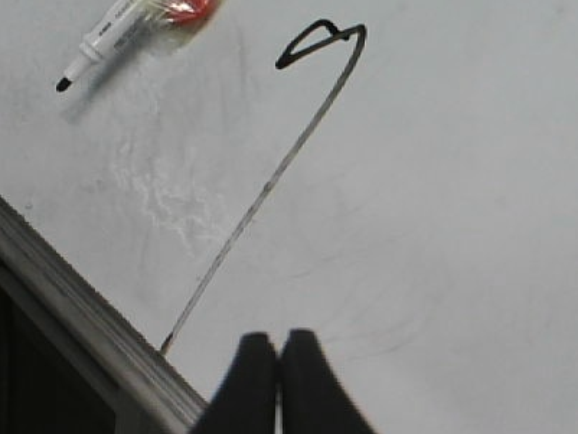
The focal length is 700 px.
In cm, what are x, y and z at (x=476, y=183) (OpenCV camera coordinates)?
(7.0, -1.2, 26.5)

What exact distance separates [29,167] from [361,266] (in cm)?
18.0

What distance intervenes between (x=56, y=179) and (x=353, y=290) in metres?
0.161

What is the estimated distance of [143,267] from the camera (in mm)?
312

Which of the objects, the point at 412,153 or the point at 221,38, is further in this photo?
the point at 221,38

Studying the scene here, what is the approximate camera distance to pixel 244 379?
0.309 feet

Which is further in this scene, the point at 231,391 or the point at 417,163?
the point at 417,163

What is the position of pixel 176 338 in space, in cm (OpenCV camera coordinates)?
(-4.7, 5.1, 29.8)

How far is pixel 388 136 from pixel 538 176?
0.194ft

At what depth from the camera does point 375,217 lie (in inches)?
10.92

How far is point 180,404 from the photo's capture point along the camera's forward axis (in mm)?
288

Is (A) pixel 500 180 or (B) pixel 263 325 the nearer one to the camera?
(A) pixel 500 180

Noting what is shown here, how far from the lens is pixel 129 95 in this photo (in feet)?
1.115

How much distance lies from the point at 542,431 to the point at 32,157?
261 millimetres

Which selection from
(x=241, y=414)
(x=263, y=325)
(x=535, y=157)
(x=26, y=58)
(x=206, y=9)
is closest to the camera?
(x=241, y=414)

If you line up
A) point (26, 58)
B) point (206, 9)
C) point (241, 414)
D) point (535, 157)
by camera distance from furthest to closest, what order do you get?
point (26, 58) > point (206, 9) > point (535, 157) > point (241, 414)

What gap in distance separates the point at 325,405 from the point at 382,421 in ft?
0.593

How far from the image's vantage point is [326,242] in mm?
283

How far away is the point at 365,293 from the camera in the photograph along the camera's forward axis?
0.891 feet

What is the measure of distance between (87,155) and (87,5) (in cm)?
8.5

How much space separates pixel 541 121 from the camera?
0.858ft

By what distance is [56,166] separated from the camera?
0.345m

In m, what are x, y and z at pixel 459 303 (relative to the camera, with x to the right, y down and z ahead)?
(0.061, 0.031, 0.258)
